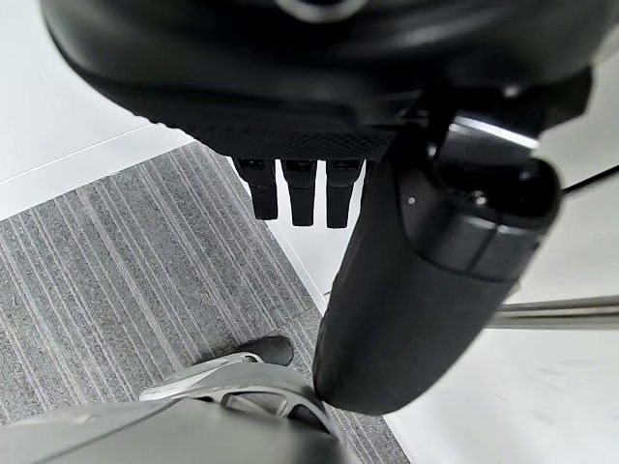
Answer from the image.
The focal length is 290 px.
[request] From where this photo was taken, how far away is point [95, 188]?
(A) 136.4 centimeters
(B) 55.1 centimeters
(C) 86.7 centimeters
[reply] (B)
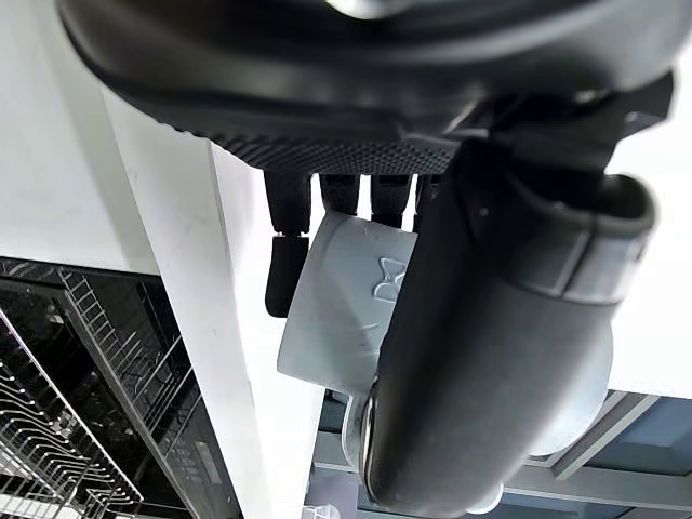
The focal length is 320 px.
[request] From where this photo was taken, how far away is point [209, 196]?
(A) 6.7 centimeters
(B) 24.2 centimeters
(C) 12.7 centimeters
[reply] (C)
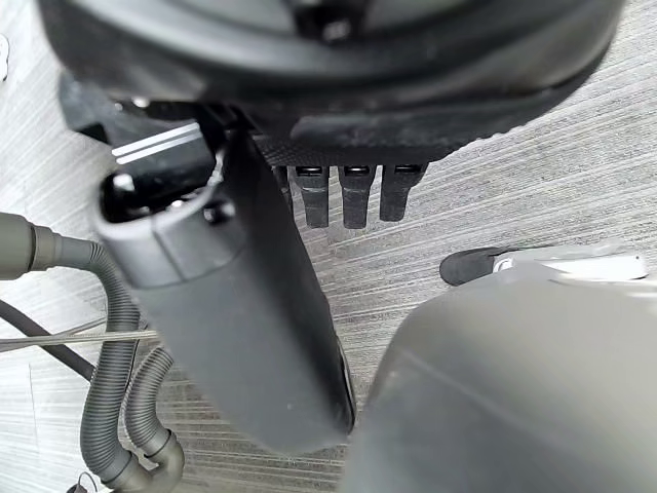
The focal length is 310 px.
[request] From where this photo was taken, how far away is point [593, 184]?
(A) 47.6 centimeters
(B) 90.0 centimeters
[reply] (A)
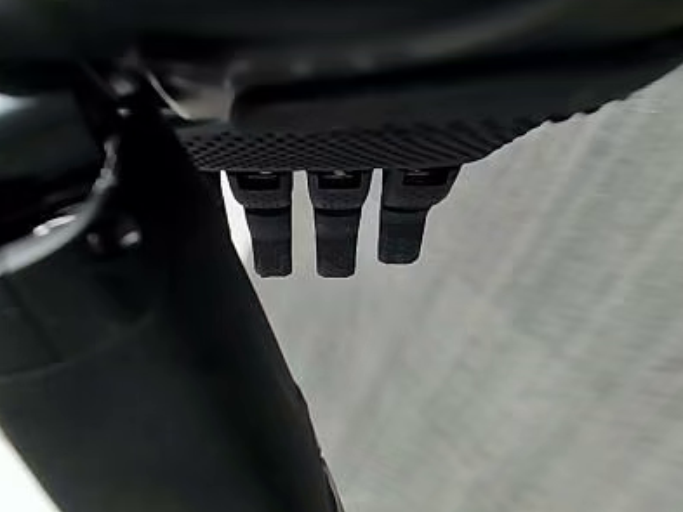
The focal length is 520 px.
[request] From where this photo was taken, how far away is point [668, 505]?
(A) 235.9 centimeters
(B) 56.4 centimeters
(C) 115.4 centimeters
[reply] (B)
